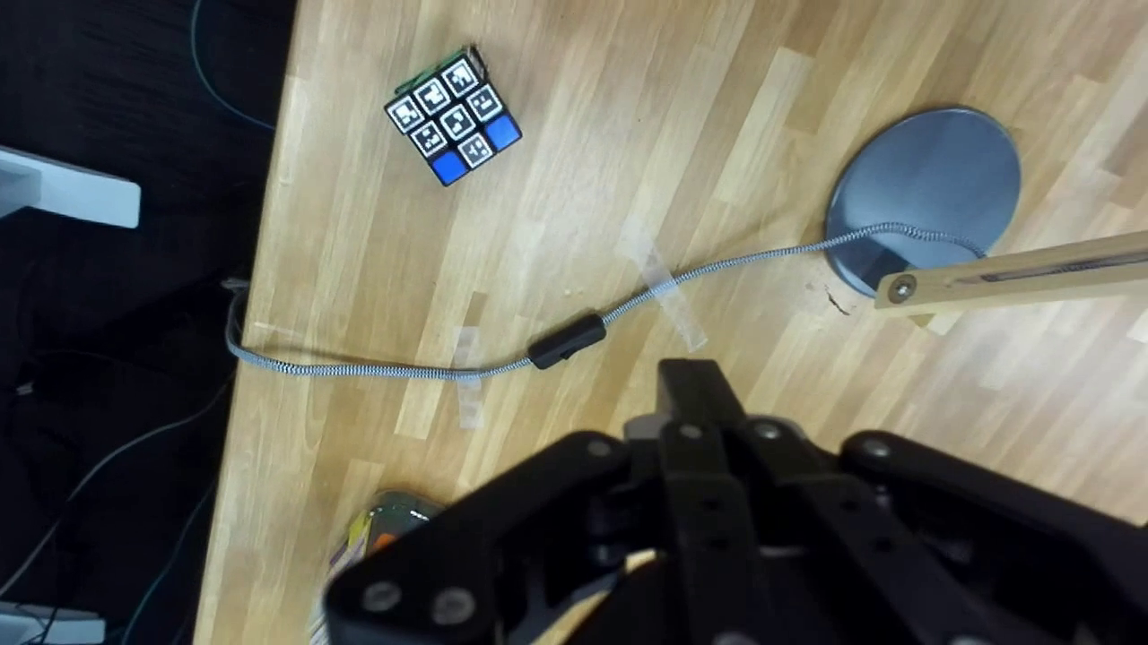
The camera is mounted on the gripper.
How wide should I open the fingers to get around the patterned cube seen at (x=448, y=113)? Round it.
5 cm
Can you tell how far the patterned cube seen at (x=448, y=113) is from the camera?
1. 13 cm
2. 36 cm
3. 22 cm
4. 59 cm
2.
